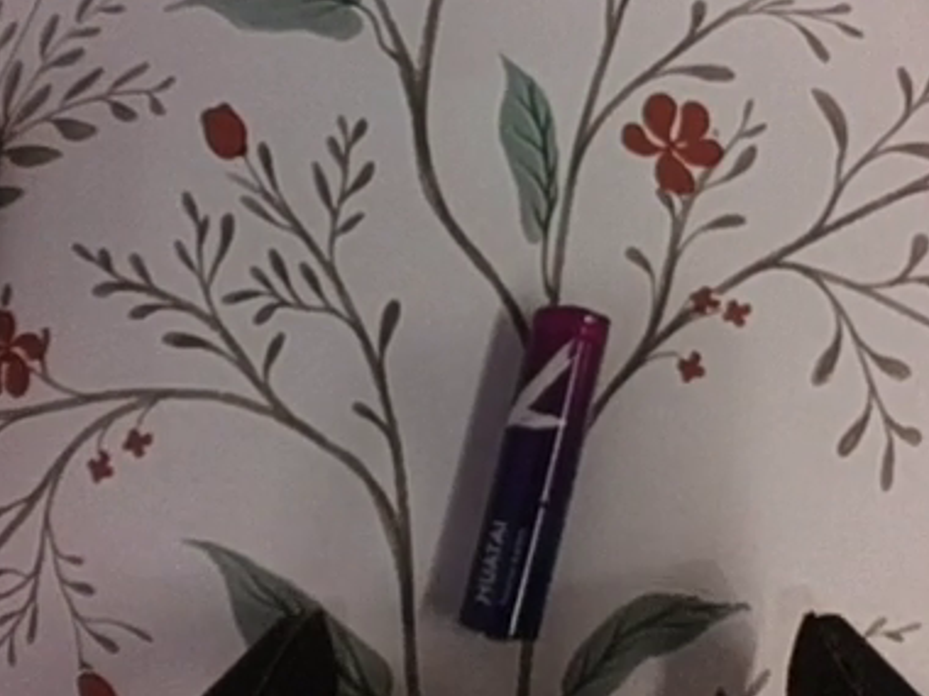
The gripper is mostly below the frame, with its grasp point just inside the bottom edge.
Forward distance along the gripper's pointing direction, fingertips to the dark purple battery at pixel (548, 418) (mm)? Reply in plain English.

Ignoring sideways offset, the dark purple battery at pixel (548, 418) is ahead of the fingertips along the tool axis by 20 millimeters.

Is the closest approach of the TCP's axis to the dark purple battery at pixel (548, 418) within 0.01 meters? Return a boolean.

false

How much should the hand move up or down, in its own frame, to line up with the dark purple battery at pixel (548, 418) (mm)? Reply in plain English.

The up/down offset of the dark purple battery at pixel (548, 418) from the tool axis, in the tool frame, is 24 millimeters up.

